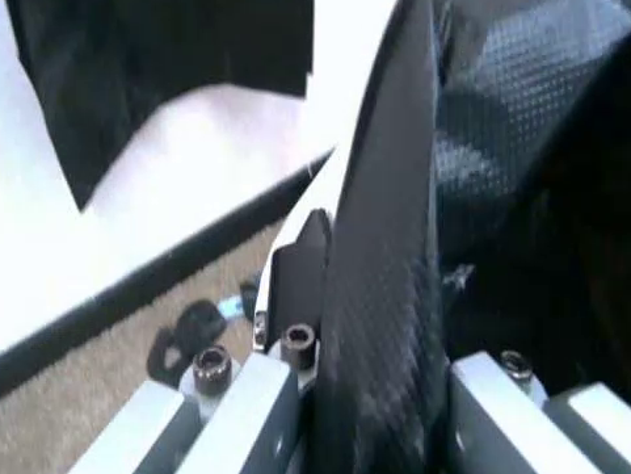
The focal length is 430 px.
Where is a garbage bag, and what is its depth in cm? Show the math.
Pixel: (135, 11)
Edges: (22, 63), (310, 63)
Apparent size = 310 - 22 = 288 px
Real size ≈ 27.0 cm
Depth = focal length * real size / apparent size = 430 * 27.0 / 288 = 40.3 cm
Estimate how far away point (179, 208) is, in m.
0.552
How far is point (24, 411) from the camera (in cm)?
53.1
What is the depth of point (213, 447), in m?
0.069
